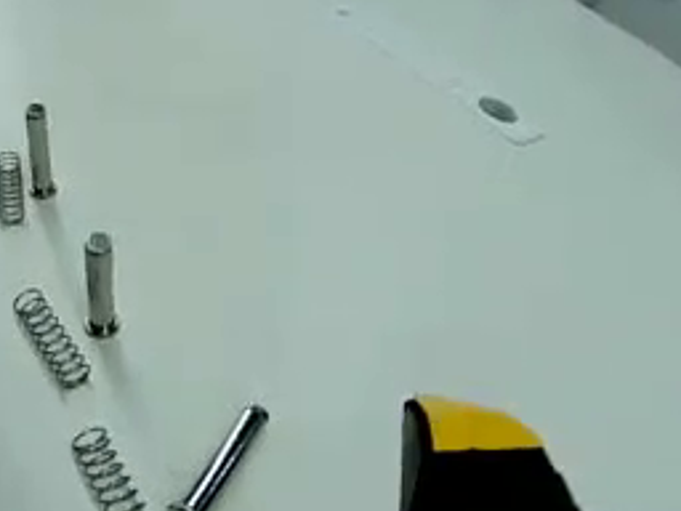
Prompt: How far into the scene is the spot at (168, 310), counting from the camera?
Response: 264 millimeters

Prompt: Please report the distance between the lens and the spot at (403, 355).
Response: 283 millimeters

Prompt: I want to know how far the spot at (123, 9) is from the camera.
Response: 491 millimeters

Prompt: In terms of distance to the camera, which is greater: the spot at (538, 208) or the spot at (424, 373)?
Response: the spot at (538, 208)

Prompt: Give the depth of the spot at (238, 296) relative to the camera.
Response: 282 millimeters

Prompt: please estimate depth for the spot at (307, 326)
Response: 280 millimeters

